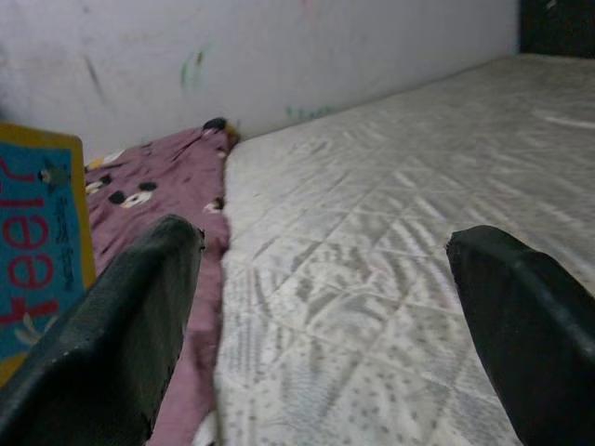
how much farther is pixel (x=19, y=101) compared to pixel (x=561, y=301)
117.2 centimetres
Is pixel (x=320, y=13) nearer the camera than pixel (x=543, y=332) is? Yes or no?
no
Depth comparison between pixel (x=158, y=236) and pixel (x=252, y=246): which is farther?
pixel (x=252, y=246)
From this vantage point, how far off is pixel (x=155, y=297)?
7.0 centimetres
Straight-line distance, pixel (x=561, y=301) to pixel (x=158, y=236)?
7.8 centimetres
